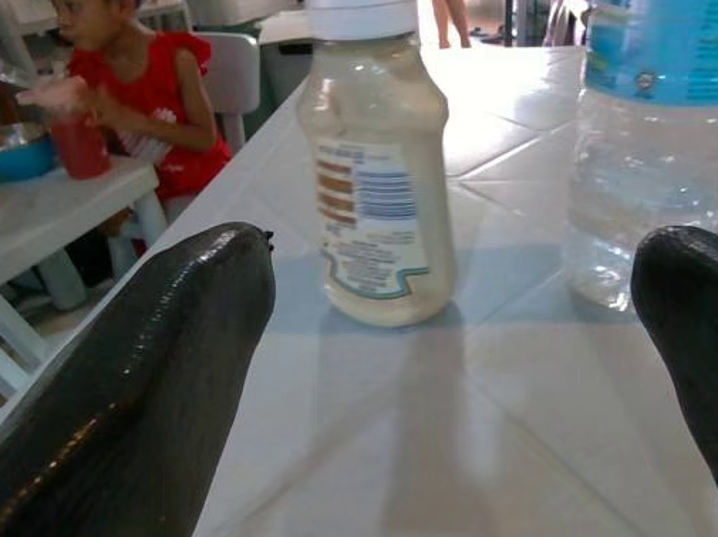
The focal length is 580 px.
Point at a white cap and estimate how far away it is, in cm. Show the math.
Location: (360, 6)
Opposite edges: (308, 8), (416, 2)
Span in the image = sqrt((416 - 308)**2 + (8 - 2)**2) = 108 px
Actual span ~ 3.7 cm
Distance from the camera = focal length * actual span / span in the image = 580 * 3.7 / 108 = 19.9 cm
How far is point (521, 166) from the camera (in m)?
0.400
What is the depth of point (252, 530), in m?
0.172
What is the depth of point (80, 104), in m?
1.030
